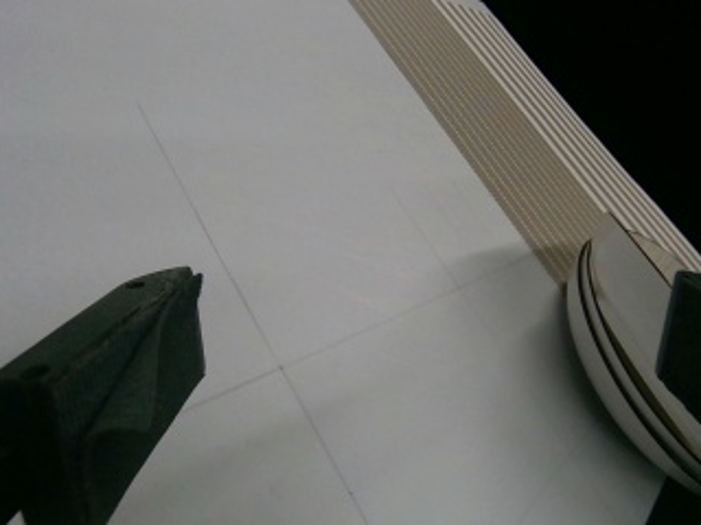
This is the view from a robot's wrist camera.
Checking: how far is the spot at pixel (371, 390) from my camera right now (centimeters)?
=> About 19.5 centimeters.
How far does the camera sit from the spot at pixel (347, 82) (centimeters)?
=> That's 32.2 centimeters.
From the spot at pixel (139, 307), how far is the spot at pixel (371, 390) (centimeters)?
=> 13.6 centimeters
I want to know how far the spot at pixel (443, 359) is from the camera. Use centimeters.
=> That's 22.6 centimeters.
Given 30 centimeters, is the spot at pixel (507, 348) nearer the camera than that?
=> Yes
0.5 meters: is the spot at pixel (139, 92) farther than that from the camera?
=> No
